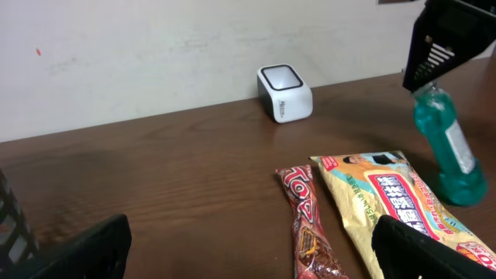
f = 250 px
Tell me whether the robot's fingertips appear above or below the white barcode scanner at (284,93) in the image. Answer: below
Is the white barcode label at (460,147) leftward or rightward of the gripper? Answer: right
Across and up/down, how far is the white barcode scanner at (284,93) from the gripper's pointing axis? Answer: right: 6.9 cm; down: 6.5 cm
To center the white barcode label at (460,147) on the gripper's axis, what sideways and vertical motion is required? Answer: right: 23.3 cm; down: 5.6 cm
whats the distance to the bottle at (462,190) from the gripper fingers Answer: roughly 31.9 cm
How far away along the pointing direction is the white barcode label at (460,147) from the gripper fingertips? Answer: roughly 17.3 cm
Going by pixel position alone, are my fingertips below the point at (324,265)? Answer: no
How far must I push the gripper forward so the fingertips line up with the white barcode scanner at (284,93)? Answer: roughly 42.0 cm
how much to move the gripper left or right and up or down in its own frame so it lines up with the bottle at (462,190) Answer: right: 24.9 cm; down: 10.9 cm
